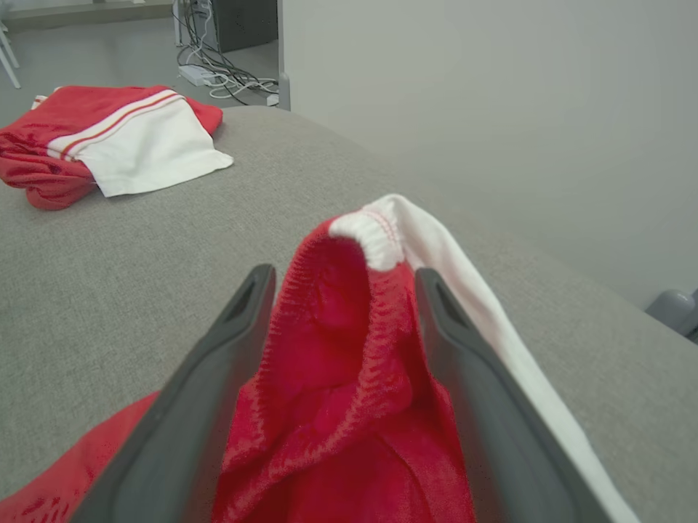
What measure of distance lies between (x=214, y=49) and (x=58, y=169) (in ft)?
5.63

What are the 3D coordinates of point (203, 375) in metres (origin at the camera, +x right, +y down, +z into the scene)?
(-0.029, 0.022, 0.070)

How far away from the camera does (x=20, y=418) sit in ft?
0.55

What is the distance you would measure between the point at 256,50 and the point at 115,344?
1.94 meters

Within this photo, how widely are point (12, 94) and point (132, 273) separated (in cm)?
177.4

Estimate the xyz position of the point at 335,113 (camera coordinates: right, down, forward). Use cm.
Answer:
(-3.2, -36.0, 85.7)

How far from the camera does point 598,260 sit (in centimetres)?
51.7

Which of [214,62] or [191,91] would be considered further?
[214,62]

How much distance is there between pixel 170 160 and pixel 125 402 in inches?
9.51

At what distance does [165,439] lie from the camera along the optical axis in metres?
0.06

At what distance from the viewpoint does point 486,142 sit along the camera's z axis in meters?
0.58

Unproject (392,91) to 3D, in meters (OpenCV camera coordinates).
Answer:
(0.085, -0.335, 0.693)

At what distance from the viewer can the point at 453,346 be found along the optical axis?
7.9cm

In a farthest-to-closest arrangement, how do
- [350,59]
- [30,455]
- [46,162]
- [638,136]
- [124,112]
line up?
[350,59] → [638,136] → [124,112] → [46,162] → [30,455]

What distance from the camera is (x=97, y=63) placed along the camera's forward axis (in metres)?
1.61

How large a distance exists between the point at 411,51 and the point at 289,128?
32.0 cm

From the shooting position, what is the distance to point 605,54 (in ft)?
1.36

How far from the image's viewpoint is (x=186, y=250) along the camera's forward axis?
25.5 cm

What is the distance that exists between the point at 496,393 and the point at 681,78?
50.8 centimetres

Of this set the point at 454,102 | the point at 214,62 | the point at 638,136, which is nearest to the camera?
the point at 638,136

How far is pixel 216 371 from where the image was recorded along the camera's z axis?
7.1 centimetres

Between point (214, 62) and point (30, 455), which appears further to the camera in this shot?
point (214, 62)

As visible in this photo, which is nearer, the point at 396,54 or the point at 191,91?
the point at 396,54
